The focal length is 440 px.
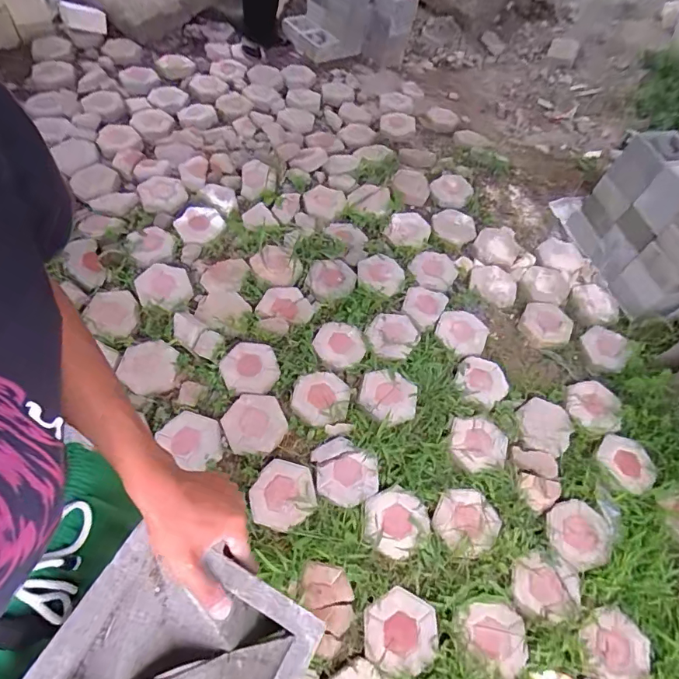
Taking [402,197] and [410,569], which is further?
[402,197]

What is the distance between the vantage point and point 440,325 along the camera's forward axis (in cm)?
169.3

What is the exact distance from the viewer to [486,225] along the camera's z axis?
2069 millimetres

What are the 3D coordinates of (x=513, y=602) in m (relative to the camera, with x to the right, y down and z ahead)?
(0.486, 0.736, 1.209)

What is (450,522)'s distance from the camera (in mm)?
1313

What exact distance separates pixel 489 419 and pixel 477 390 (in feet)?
0.366

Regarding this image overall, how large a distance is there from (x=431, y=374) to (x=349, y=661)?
910 mm

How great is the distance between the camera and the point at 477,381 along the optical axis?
1588 mm

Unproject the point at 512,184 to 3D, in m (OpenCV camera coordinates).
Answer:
(0.866, -0.776, 2.189)

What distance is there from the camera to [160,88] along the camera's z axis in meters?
2.172

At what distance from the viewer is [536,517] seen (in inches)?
52.52

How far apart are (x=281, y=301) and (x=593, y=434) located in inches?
48.34

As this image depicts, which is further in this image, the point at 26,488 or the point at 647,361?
the point at 647,361

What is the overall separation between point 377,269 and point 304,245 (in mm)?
318

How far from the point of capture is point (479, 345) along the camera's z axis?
168.8 centimetres

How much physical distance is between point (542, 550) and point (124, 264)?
1.759 meters

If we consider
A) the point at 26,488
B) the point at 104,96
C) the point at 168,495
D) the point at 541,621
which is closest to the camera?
the point at 26,488

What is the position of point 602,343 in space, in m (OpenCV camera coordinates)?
(1.034, 0.017, 1.709)

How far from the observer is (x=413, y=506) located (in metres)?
1.342

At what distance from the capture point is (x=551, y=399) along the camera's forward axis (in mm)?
1585

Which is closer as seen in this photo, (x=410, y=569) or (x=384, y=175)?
(x=410, y=569)

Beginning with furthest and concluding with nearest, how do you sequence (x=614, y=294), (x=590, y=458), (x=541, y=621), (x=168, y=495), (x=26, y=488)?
(x=614, y=294) > (x=590, y=458) > (x=541, y=621) > (x=168, y=495) > (x=26, y=488)

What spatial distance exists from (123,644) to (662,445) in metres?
1.641
